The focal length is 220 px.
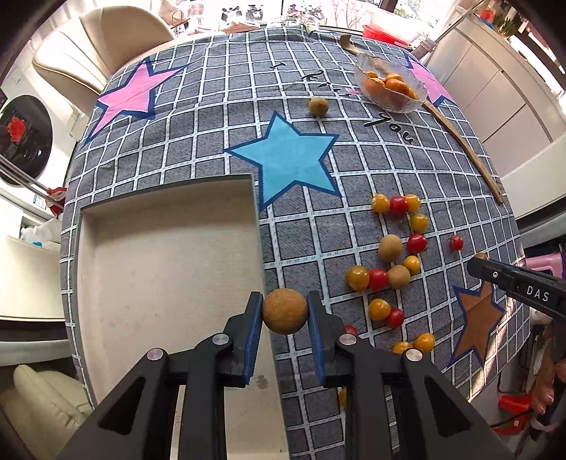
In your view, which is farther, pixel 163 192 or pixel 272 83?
pixel 272 83

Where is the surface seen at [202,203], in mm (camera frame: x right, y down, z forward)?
(-82, -37, 204)

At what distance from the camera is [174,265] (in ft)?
0.615

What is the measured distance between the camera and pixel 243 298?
0.186 meters

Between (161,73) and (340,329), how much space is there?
46.3 cm

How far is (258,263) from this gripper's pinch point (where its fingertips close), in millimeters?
70

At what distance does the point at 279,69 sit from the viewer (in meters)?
0.268

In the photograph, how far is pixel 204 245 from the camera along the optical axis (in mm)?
195

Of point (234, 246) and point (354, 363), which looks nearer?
point (354, 363)

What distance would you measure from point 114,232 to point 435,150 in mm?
444

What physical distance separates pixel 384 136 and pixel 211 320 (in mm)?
297

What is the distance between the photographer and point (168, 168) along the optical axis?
214 millimetres

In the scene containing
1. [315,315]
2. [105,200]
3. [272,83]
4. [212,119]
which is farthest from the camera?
[272,83]

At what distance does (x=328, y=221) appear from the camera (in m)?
0.211

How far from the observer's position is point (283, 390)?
16.9 centimetres

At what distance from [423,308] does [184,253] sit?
25.4cm

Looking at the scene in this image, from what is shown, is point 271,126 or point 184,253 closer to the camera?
point 184,253

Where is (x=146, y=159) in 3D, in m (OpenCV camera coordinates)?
(-0.171, -0.101, 0.217)

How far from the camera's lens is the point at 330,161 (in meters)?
0.229

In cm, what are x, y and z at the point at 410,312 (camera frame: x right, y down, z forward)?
(13.2, 7.5, 19.4)

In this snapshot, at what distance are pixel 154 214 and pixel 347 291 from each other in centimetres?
20.9

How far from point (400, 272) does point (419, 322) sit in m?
0.068

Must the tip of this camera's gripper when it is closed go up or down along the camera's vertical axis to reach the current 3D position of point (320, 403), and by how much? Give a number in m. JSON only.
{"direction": "down", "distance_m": 0.122}

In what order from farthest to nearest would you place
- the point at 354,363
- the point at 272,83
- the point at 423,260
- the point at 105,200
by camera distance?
the point at 272,83 → the point at 423,260 → the point at 105,200 → the point at 354,363

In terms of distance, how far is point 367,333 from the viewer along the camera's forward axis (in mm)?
187

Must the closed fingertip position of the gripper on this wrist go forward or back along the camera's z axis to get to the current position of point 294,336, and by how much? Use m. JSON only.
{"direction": "forward", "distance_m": 0.052}

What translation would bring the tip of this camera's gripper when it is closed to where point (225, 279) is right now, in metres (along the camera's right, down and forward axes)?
(-0.053, 0.000, 0.058)
